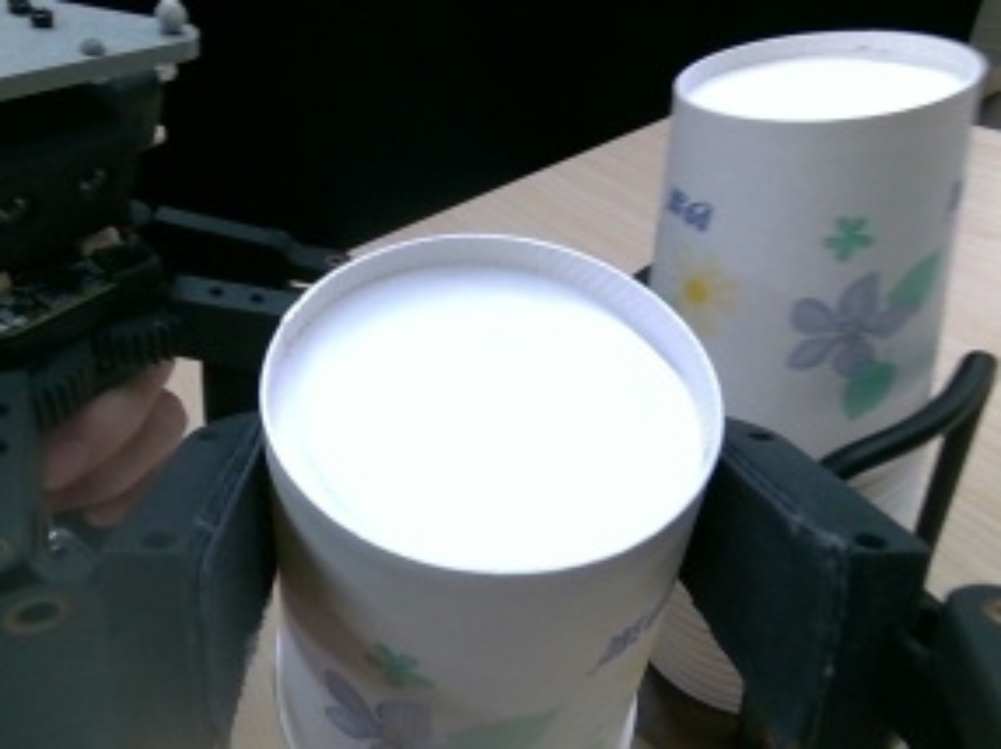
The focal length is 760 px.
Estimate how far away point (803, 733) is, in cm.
7.6
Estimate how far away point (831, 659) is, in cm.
7.3
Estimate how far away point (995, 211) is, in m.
0.419
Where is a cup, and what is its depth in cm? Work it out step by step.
Location: (495, 411)
Opposite edges: (278, 537), (687, 537)
Size in the image = 687 − 278 = 409 px
Physical size ≈ 4.4 cm
Depth = focal length × physical size / size in the image = 760 × 4.4 / 409 = 8.2 cm
